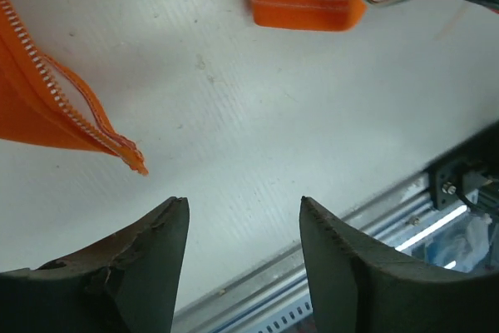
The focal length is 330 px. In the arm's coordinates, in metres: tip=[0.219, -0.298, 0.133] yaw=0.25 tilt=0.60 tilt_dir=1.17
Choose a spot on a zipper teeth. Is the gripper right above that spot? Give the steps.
Zipper teeth: pixel (15, 22)
Spot straight below the gripper: (187, 132)
Error right in the picture ≈ -0.078 m
Error up in the picture ≈ 0.076 m
Picture right, in the arm's axes = (cos(yaw), sin(yaw)) = (cos(0.25), sin(0.25)) = (0.969, 0.247)
Picture up, in the arm's axes = (-sin(yaw), cos(yaw)) = (-0.247, 0.969)
Move = error right · picture right + error up · picture up = -0.078 · (0.969, 0.247) + 0.076 · (-0.247, 0.969) = (-0.094, 0.054) m
Goal = tip + move = (0.219, -0.298) + (-0.094, 0.054) = (0.125, -0.244) m
Distance to move = √((-0.094)² + 0.054²) = 0.108 m
Lined up (within 0.02 m)? 0.108 ≥ 0.02, so no
